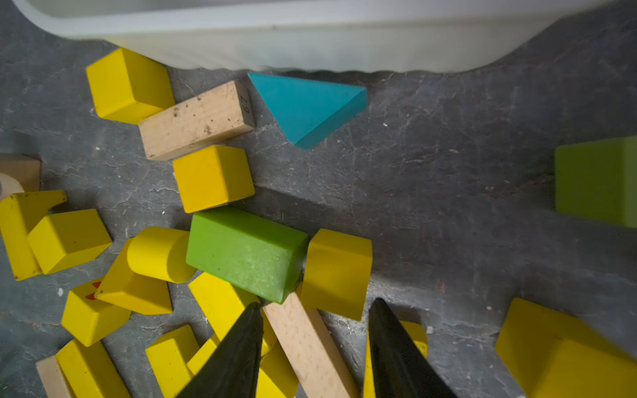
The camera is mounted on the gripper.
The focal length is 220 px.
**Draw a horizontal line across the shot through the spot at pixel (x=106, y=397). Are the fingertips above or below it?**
above

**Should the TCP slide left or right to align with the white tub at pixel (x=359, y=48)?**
right

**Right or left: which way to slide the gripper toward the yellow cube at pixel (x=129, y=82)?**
left

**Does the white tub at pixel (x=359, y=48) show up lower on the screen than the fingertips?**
no

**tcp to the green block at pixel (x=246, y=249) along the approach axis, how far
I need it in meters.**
0.029 meters

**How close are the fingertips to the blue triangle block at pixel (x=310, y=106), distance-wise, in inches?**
3.5 inches

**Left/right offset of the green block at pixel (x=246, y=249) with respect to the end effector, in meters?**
0.036 meters to the left

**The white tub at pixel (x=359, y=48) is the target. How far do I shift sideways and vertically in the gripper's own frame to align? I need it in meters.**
0.018 meters to the right / 0.096 meters up

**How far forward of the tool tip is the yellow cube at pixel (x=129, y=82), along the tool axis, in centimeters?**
7.8 centimeters

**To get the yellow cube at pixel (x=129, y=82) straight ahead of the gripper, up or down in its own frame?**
up

